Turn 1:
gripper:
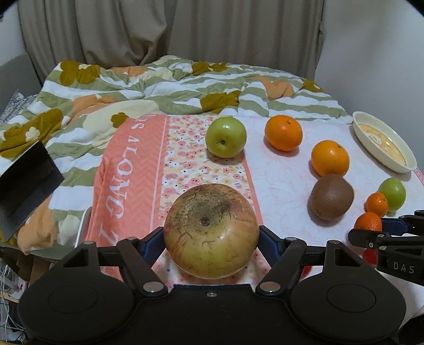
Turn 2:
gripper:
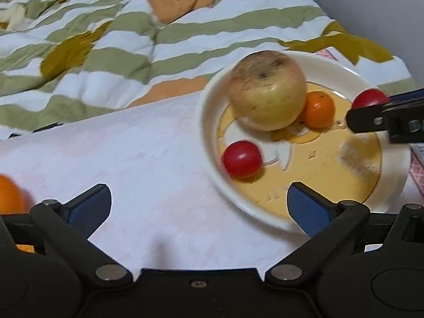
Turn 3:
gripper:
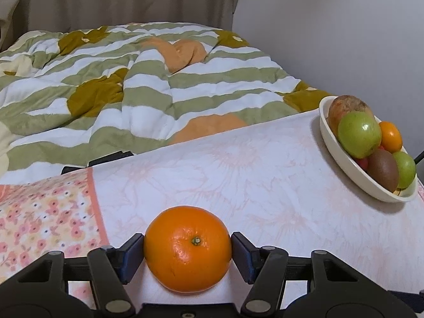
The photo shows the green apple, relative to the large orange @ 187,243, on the right.
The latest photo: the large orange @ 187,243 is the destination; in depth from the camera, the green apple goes closer
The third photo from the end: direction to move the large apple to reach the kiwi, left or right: right
